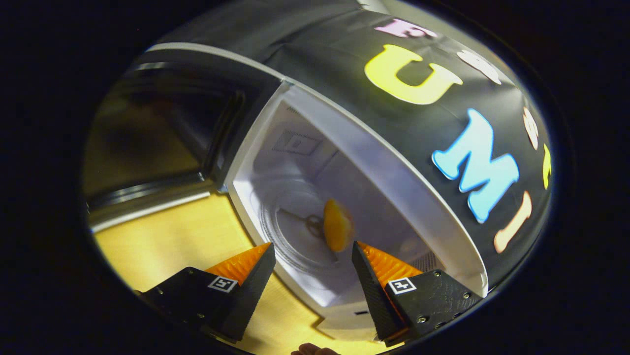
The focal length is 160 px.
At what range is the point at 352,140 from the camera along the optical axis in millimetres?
121

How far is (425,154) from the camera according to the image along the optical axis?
0.380 metres

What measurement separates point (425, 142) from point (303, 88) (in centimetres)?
41.0

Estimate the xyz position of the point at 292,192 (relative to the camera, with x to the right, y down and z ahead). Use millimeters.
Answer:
(-47, 26, 313)

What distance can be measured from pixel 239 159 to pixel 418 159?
45.9 centimetres

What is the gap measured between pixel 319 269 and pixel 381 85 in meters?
0.593

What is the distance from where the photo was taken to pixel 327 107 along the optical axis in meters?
0.133

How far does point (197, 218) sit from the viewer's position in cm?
18.8

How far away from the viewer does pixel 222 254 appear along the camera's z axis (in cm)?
17.5

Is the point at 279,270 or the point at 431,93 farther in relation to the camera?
the point at 431,93

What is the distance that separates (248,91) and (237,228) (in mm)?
227

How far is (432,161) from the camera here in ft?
1.220

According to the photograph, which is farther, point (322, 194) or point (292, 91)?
point (322, 194)

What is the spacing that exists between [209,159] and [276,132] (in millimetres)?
112

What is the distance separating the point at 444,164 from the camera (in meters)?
0.353

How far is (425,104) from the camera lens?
35.1cm

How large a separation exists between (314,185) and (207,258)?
292 millimetres

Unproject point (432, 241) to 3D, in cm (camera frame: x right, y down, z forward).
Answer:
(8.9, 5.3, 8.7)

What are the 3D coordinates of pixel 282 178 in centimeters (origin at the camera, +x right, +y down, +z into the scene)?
(-6.8, -0.6, 31.9)

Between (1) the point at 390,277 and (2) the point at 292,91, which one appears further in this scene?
(2) the point at 292,91

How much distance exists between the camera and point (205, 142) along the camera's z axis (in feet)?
0.521

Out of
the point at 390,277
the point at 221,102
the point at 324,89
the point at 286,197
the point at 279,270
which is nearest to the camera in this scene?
the point at 390,277

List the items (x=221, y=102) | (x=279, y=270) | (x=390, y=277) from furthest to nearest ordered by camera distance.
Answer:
(x=279, y=270) > (x=221, y=102) > (x=390, y=277)
